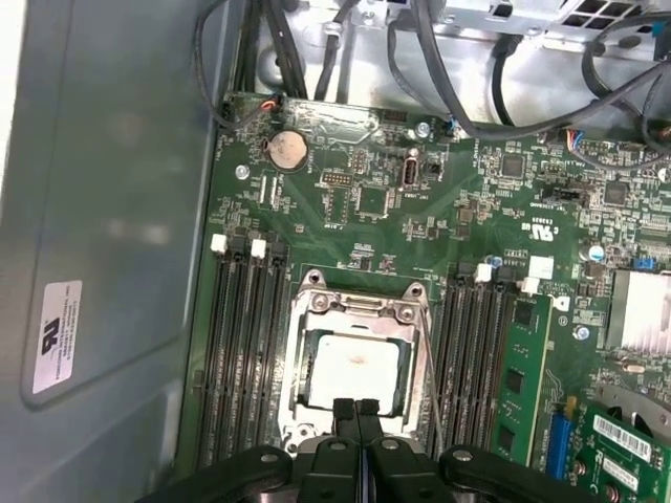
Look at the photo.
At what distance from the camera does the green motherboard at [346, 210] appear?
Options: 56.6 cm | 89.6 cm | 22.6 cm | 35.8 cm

22.6 cm

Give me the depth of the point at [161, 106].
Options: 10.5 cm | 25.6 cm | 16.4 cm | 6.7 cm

16.4 cm

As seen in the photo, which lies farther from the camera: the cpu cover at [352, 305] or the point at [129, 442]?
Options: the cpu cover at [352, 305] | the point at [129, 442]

the cpu cover at [352, 305]

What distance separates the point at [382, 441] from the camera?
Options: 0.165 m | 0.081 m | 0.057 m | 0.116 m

0.116 m

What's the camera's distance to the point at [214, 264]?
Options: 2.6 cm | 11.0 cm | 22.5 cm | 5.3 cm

22.5 cm

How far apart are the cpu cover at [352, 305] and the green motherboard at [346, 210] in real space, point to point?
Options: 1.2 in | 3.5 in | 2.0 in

2.0 in

